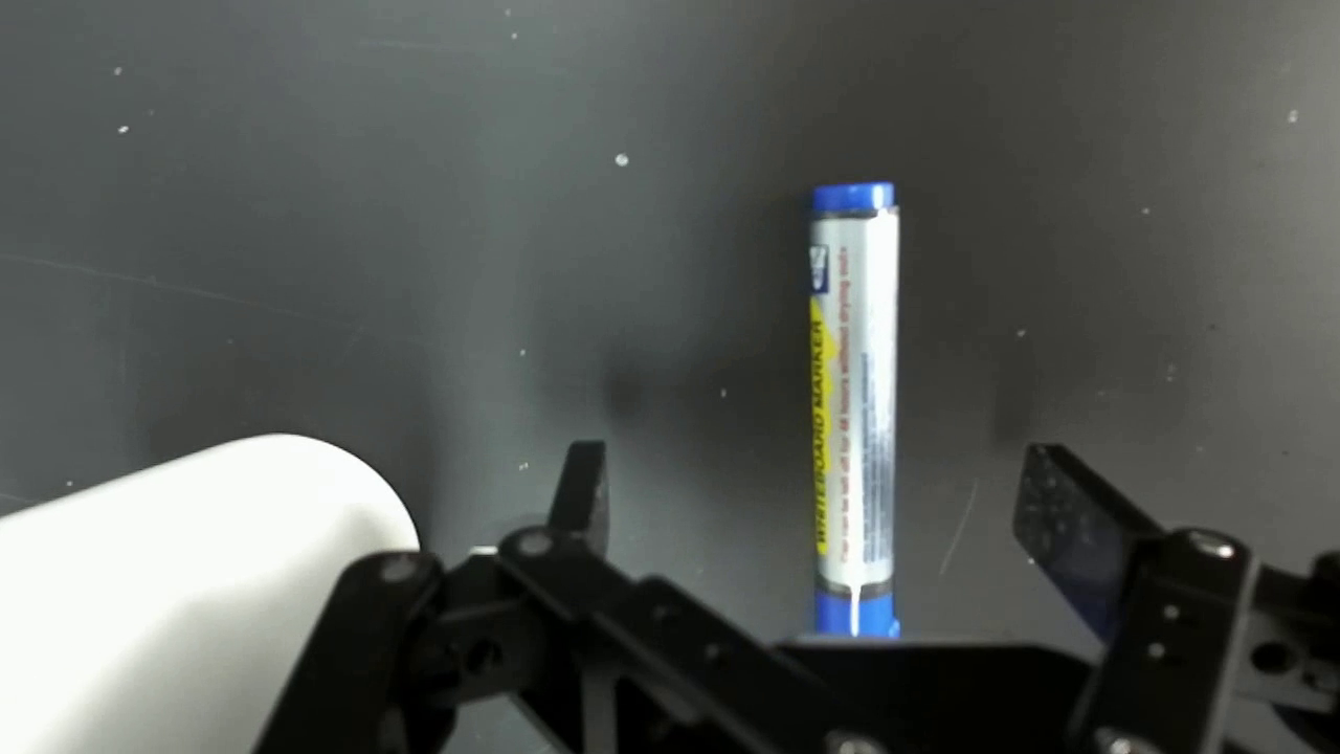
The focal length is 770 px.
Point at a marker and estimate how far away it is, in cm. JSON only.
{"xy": [855, 397], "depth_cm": 16.7}
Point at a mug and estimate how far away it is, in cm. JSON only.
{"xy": [210, 598], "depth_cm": 12.9}
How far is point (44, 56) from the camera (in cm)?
18.4
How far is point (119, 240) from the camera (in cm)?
19.2
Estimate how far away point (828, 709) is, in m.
0.074
